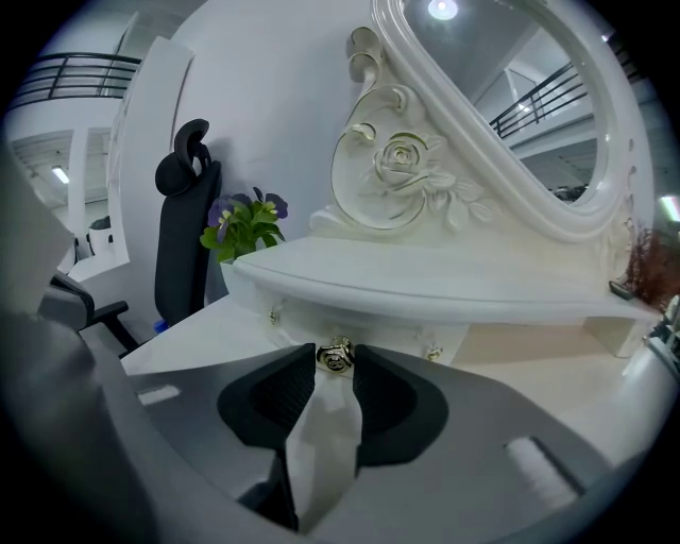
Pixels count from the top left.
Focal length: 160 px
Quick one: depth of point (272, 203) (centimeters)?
18.3
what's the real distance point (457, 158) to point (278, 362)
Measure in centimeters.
24.4
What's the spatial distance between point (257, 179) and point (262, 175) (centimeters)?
1.8
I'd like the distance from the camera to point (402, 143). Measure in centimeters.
13.8
